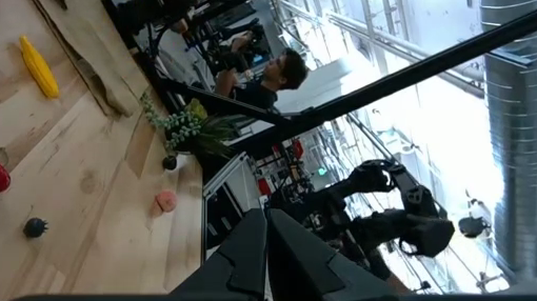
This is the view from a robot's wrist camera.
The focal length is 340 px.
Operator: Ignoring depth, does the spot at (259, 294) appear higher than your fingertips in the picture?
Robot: No
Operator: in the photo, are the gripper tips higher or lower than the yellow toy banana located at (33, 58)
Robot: Lower
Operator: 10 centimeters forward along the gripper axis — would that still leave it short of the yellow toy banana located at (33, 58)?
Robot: Yes
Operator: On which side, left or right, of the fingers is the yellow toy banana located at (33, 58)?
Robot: left
